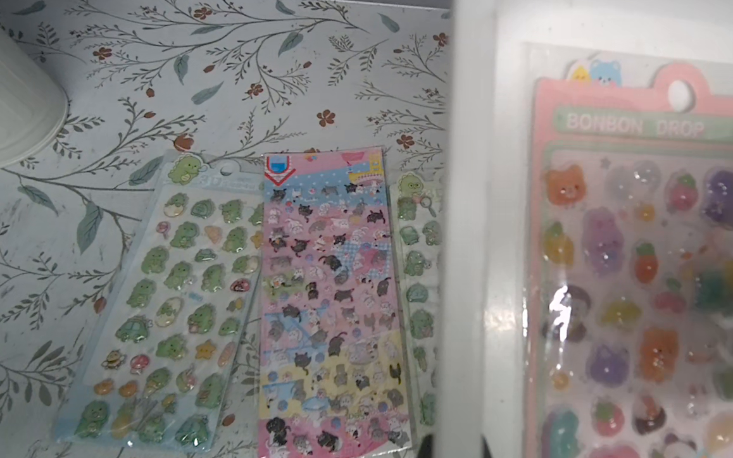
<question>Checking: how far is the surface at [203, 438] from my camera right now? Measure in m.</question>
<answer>Roughly 0.290 meters.</answer>
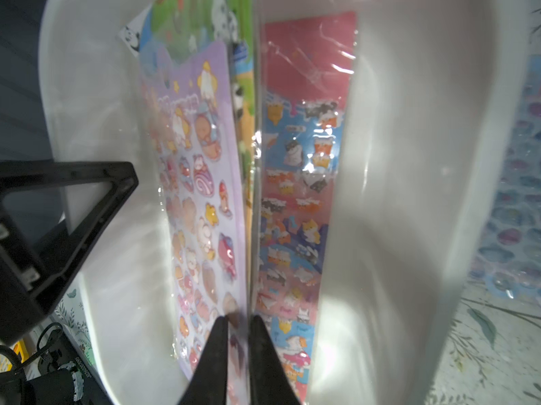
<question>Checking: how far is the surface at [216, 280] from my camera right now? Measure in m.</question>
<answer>Roughly 0.113 meters.</answer>
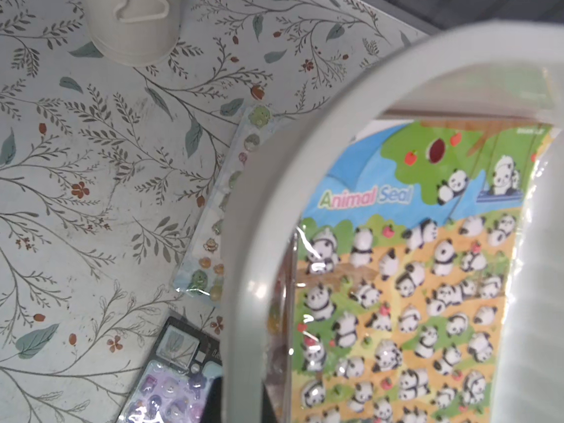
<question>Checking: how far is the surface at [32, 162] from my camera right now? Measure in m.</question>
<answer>Roughly 0.263 meters.</answer>
